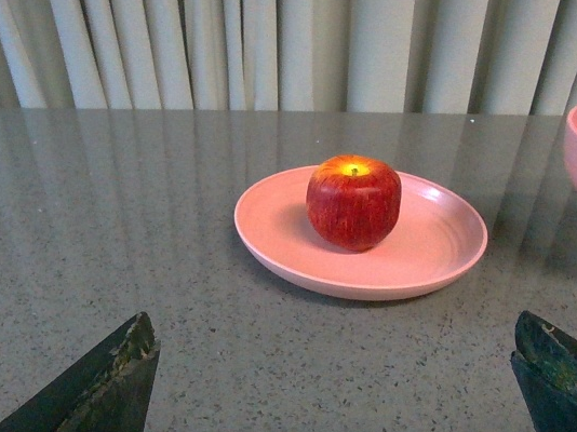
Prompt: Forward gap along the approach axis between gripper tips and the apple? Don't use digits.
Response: Eight inches.

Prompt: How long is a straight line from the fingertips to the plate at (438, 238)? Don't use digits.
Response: Eleven inches.

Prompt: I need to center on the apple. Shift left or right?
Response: Right.

